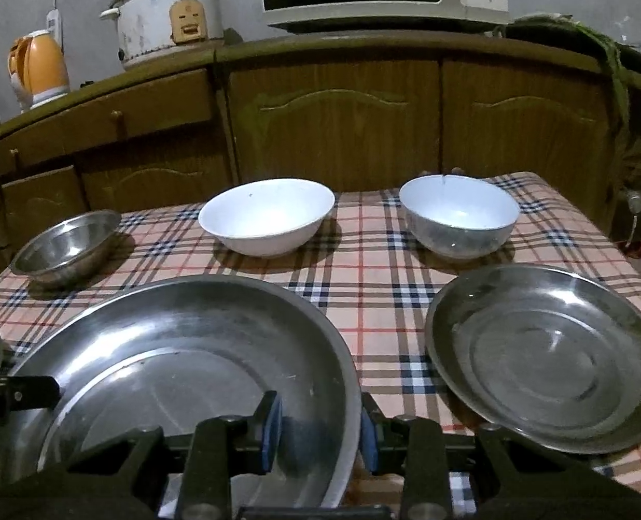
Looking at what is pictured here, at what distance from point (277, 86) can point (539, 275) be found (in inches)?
20.58

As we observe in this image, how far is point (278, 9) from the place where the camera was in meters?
0.62

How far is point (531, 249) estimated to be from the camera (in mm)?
401

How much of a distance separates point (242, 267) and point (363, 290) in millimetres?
137

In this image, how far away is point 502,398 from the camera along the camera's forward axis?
0.24m

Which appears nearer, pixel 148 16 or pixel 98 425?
pixel 98 425

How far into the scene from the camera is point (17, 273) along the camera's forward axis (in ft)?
1.23

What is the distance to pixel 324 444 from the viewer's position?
12.9 cm

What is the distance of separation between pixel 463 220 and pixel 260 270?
0.23 metres

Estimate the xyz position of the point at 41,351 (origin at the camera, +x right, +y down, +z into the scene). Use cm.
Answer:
(-16.5, 4.8, 18.0)

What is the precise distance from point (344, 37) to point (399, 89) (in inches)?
5.04

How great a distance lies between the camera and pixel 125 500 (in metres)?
0.05

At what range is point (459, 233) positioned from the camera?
33.9 centimetres

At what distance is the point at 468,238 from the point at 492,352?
4.43 inches

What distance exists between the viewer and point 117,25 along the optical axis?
2.361 ft

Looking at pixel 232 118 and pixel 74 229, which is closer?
pixel 74 229

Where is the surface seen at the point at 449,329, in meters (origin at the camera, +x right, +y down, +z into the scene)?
(0.102, 0.052, 0.289)

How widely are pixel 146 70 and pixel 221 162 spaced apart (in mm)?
246

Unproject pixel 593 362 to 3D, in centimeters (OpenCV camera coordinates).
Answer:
(22.1, 7.5, 24.8)

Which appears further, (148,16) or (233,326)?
(148,16)

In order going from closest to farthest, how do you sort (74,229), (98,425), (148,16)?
(98,425) < (74,229) < (148,16)

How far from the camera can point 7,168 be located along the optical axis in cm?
74.1

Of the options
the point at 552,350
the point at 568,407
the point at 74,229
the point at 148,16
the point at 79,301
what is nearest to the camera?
the point at 568,407
